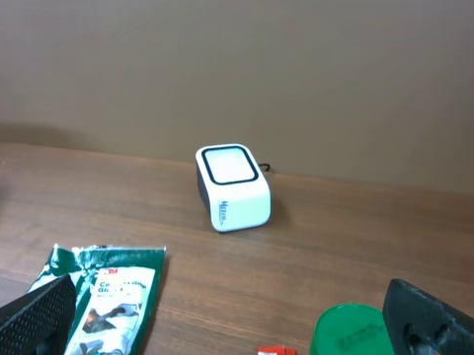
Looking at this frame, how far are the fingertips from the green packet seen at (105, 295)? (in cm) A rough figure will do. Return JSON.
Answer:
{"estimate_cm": 28}
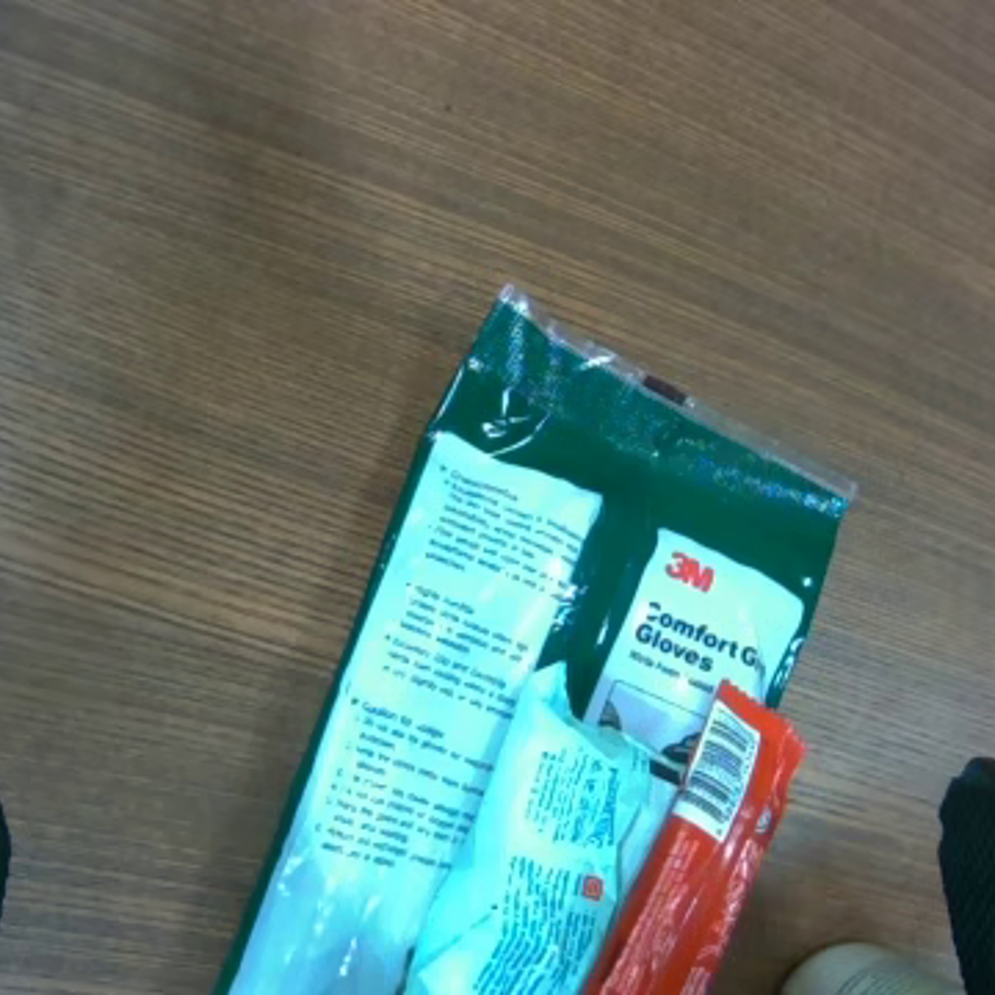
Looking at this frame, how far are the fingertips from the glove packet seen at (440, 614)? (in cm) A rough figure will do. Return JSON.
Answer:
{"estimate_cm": 15}
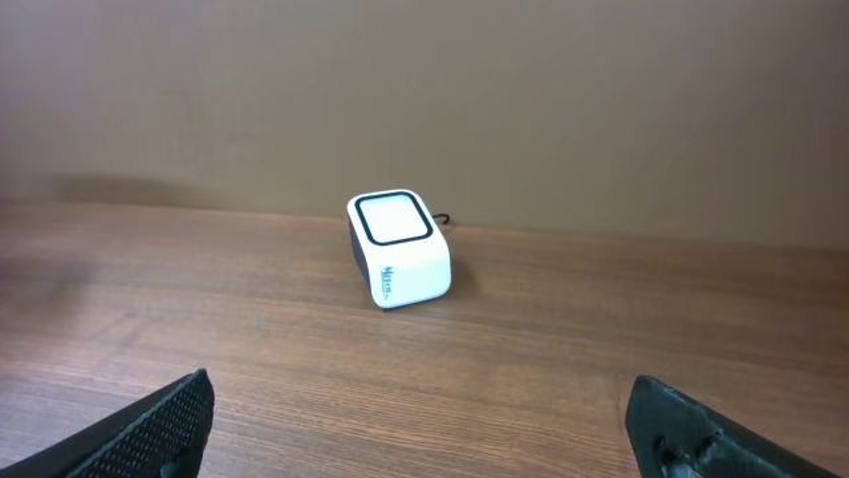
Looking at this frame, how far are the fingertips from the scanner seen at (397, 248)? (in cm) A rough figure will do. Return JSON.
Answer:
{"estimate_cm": 35}
